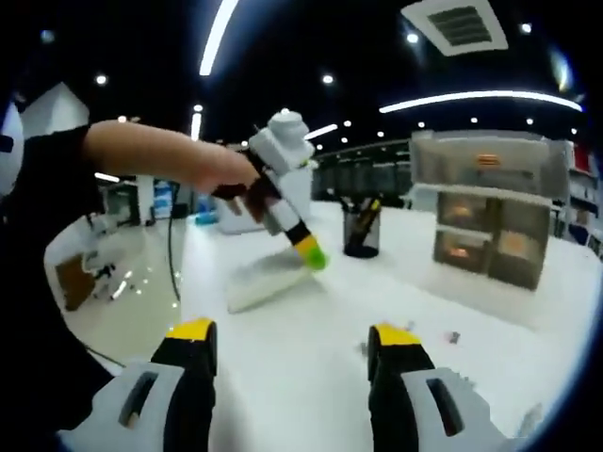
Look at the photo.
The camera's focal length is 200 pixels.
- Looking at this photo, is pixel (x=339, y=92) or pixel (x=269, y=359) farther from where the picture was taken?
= pixel (x=339, y=92)
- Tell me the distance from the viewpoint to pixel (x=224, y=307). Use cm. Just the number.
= 23.6
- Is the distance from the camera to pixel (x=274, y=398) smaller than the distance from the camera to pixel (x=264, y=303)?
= Yes
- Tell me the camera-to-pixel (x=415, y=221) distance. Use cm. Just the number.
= 73.1
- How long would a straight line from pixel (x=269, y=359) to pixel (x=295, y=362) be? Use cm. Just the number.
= 2.3
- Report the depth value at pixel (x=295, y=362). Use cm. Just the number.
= 14.7
